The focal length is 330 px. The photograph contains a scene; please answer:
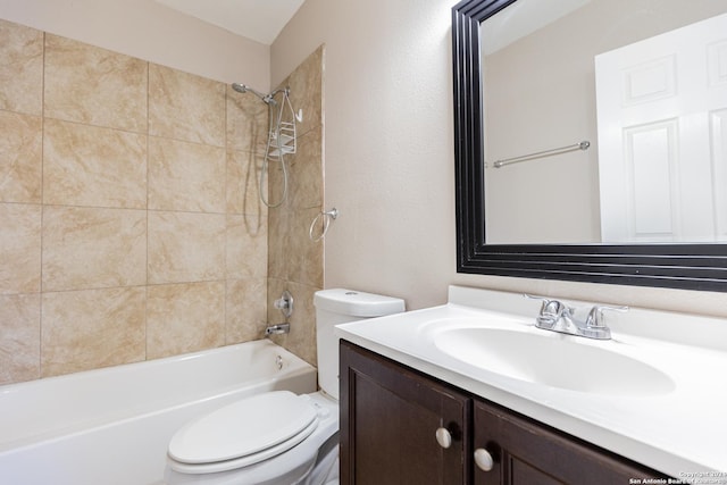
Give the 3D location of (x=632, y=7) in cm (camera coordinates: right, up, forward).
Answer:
(62, 54, 77)

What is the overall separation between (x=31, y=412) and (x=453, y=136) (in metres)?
2.18

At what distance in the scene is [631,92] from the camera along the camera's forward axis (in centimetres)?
77

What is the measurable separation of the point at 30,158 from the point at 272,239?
4.06 ft

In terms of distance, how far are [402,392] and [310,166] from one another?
142 centimetres

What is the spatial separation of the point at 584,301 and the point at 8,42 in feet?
8.38

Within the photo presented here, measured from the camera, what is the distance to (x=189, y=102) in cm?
201

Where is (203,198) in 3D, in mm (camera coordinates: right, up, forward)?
(-989, 275, 2062)

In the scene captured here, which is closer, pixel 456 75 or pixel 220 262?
pixel 456 75

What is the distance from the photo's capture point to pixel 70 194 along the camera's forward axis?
1.68m

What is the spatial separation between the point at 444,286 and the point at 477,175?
375 millimetres

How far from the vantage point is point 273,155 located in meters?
2.16

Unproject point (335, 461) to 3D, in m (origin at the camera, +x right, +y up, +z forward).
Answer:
(-0.11, -0.87, 1.32)

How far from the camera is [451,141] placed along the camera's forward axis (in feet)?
3.59

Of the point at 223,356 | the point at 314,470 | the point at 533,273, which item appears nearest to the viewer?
the point at 533,273

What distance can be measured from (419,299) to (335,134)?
3.02ft

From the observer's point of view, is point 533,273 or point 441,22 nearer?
point 533,273

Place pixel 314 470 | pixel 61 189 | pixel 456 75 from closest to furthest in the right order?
pixel 456 75 → pixel 314 470 → pixel 61 189

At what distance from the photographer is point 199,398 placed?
1444 mm

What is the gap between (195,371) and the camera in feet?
6.34

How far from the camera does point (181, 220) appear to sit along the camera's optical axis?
1.98 metres

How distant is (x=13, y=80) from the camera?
1560mm
